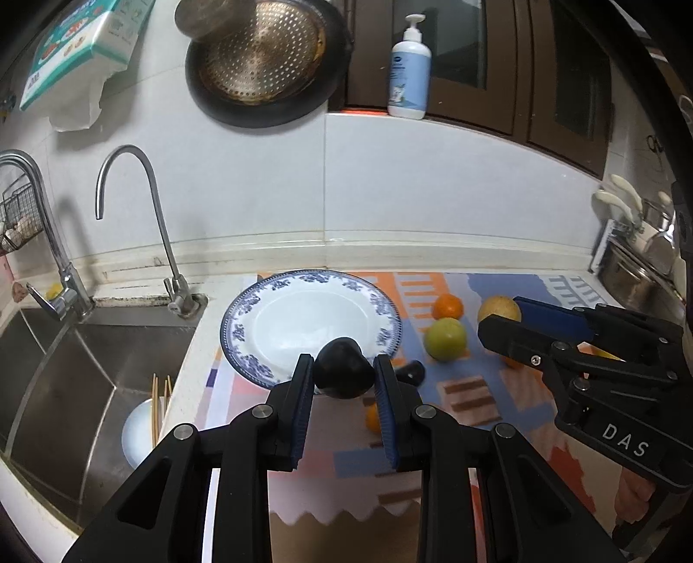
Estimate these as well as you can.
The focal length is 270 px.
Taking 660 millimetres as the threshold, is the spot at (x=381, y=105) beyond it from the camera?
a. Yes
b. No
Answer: b.
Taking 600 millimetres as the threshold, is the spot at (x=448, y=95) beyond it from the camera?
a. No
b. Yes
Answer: a.
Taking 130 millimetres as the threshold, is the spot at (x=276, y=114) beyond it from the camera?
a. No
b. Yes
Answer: b.
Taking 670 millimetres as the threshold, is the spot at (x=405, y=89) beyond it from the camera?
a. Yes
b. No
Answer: b.
